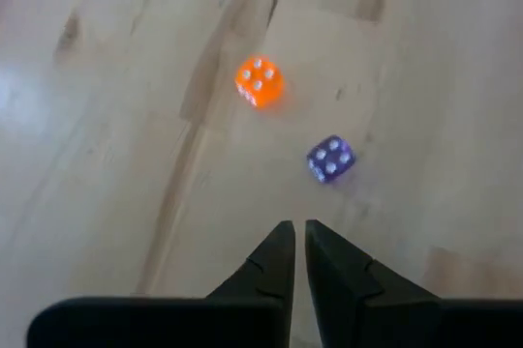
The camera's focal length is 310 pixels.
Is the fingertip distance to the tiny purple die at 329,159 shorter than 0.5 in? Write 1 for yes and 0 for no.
0
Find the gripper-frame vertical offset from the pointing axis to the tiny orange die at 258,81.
1.9 in up
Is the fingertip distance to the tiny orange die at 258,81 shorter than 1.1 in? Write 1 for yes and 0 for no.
0
